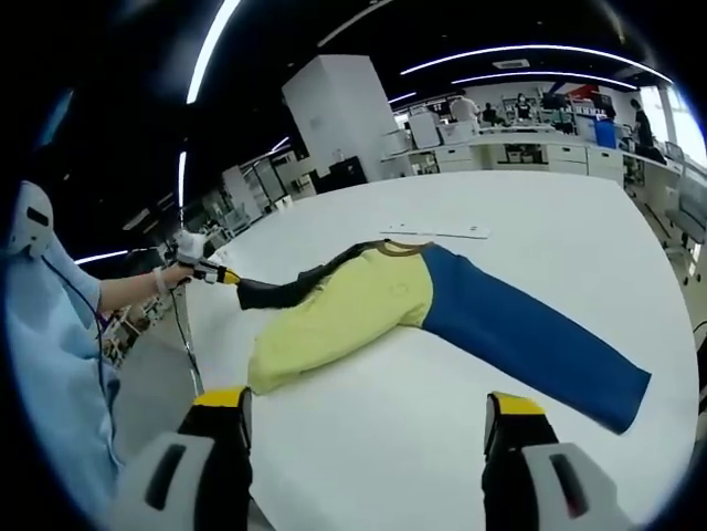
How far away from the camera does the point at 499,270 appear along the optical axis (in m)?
0.338

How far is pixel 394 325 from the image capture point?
1.072 feet

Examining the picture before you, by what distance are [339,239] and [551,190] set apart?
68.4 cm

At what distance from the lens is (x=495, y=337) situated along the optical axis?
0.245 m

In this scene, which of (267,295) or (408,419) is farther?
(267,295)

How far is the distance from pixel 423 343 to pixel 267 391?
238 mm

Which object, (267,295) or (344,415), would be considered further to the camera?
(267,295)

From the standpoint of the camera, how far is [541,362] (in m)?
0.192

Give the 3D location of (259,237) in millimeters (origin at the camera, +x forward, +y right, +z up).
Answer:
(1219, -618, 273)

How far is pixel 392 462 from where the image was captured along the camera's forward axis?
0.177 metres

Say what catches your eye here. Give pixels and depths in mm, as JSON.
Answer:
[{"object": "grey sleeve", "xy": [282, 291], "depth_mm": 504}, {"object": "blue sleeve", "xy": [519, 337], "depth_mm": 230}, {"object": "flat white strip", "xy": [433, 232], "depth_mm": 515}]

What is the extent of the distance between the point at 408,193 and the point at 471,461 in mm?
876

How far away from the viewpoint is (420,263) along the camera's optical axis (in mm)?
423

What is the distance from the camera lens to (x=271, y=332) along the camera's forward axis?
0.355m

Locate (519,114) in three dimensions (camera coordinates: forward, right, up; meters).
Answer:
(3.495, 3.641, 4.049)

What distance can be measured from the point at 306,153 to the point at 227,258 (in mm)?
2765

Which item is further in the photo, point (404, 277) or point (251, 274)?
point (251, 274)

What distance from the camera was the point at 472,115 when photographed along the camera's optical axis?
3163 mm
